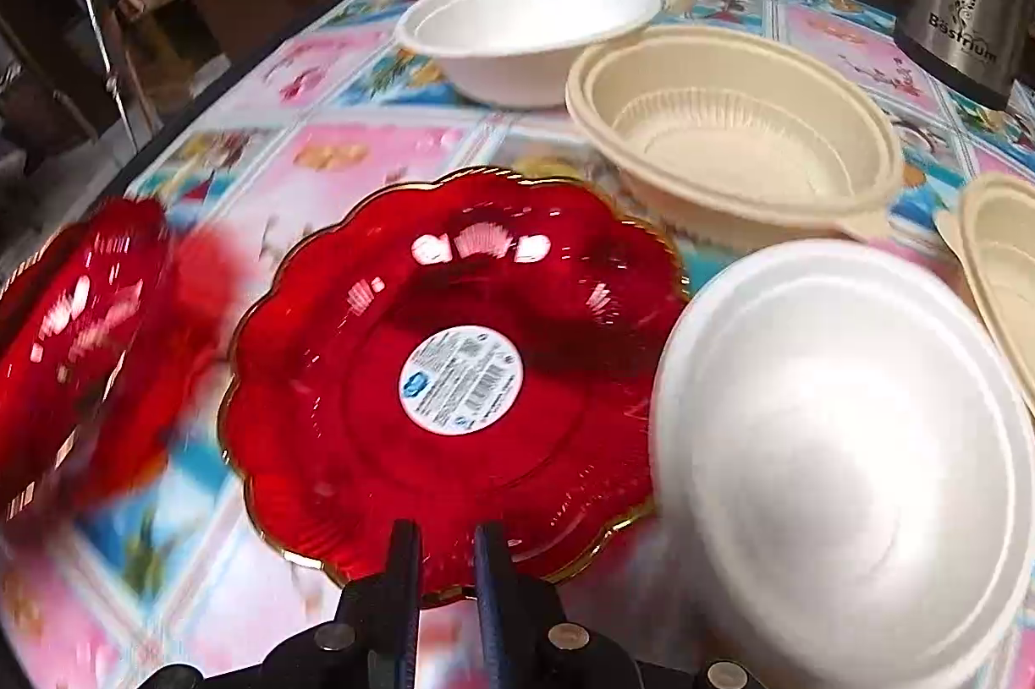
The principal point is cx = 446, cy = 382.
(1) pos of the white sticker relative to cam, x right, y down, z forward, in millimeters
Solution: (8, -8, 178)
